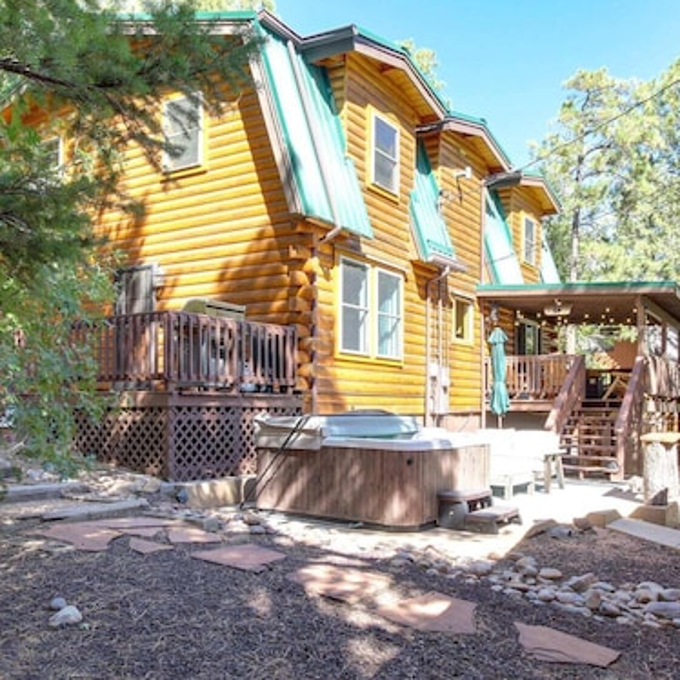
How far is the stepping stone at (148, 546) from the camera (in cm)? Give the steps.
Edges: (128, 539), (172, 549)
True size: about 33.8 cm
Apparent size = sqrt((172 - 128)^2 + (549 - 539)^2) = 45 px
Focal length: about 720 px
Distance = focal length * true size / apparent size = 720 * 33.8 / 45 = 540.8 cm
